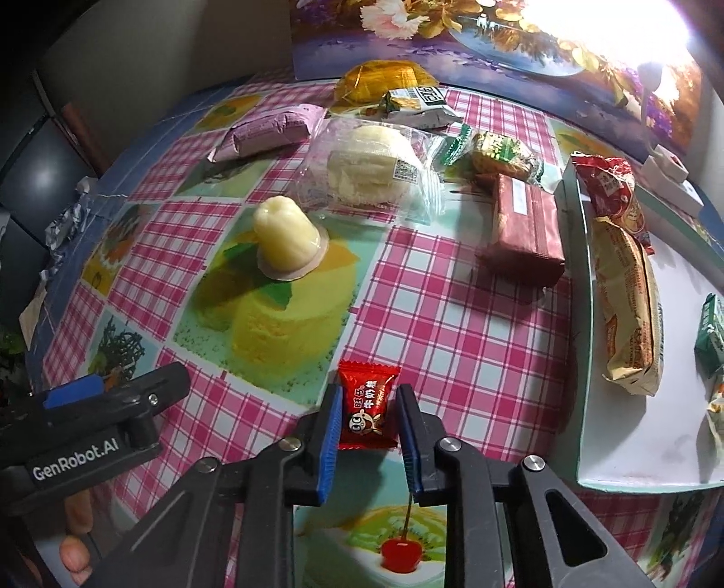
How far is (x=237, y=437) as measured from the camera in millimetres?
128

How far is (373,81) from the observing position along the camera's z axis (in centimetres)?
21.0

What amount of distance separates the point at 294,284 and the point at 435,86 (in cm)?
25.1

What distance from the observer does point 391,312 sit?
0.476 feet

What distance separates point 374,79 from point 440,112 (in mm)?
96

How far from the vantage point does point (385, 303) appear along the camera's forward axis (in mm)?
147

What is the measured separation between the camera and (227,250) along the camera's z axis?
17.7 cm

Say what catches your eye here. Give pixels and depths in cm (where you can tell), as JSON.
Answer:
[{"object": "small red wrapped candy", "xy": [368, 405], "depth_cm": 11.5}, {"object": "amber cellophane pack", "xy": [375, 78], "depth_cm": 20.8}, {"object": "dark red wrapped block", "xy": [525, 230], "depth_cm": 12.7}, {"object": "small green-and-white packet", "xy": [416, 102], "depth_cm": 18.5}, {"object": "green packet", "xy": [712, 334]}, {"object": "long tan-wrapped snack bar", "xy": [631, 308]}]

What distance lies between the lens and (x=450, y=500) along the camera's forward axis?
0.06m

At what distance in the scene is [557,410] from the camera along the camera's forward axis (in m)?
0.11

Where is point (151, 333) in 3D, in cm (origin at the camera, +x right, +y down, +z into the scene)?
(-15.8, 1.1, 16.0)

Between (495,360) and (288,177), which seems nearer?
(495,360)

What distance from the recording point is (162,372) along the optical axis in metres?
0.10

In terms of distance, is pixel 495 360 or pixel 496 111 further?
pixel 496 111

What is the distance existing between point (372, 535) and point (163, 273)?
232 mm

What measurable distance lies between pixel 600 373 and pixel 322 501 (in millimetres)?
153

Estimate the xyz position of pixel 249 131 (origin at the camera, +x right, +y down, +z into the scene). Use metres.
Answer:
(-0.105, -0.167, 0.190)

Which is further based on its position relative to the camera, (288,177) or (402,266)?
(288,177)
